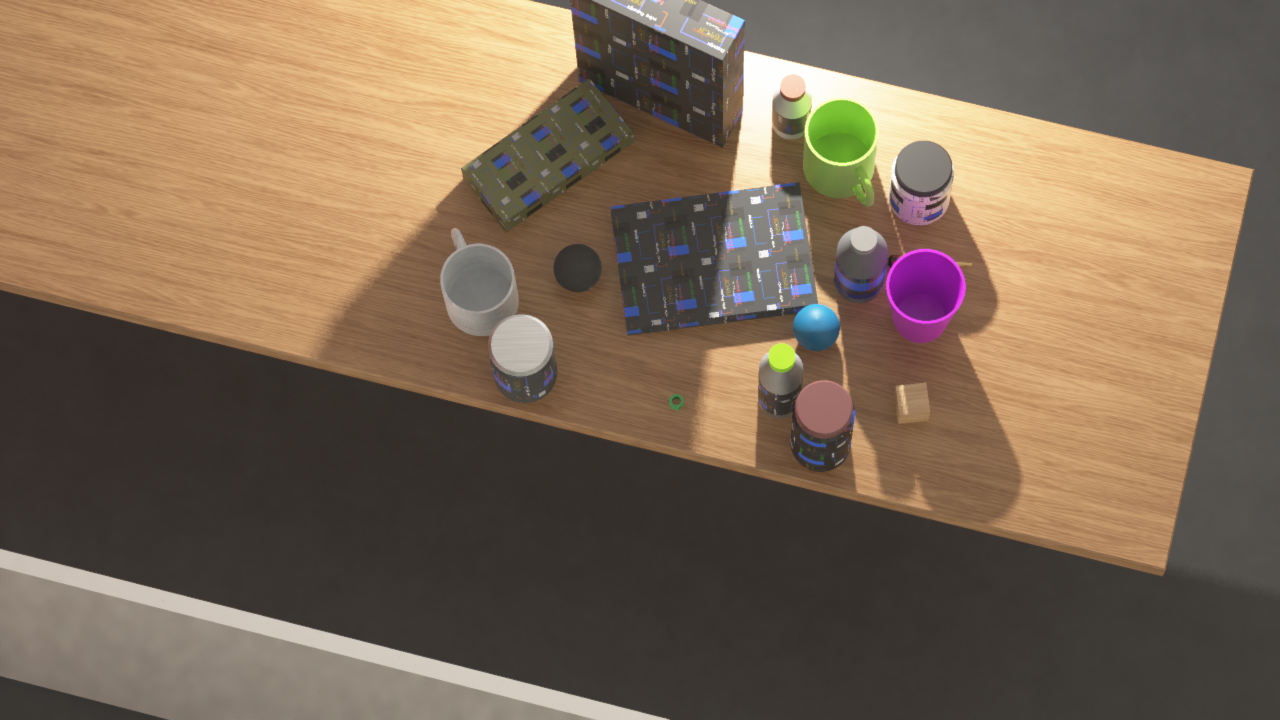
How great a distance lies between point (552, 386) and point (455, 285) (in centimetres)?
17.2

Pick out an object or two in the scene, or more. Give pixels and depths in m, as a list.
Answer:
- book (713, 258): 3.826 m
- cup (924, 293): 3.825 m

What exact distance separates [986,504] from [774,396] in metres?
0.28

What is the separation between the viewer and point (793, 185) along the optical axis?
385.1 cm

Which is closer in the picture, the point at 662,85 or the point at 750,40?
the point at 662,85

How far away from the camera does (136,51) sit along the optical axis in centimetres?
395.0

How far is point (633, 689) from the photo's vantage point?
434.1cm

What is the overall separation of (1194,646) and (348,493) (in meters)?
1.15

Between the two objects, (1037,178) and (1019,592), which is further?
(1019,592)

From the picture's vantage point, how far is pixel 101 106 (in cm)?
392.9

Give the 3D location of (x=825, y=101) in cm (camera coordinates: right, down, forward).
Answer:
(21.5, -29.9, 379.3)

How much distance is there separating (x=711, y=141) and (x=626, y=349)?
276mm

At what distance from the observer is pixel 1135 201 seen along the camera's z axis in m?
3.86

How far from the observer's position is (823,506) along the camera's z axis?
14.473ft

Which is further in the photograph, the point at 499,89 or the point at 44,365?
the point at 44,365

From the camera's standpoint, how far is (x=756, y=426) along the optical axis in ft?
12.42

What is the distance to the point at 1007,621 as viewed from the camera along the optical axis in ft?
14.29

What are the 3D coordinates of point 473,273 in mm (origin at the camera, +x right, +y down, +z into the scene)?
(-196, -102, 3848)
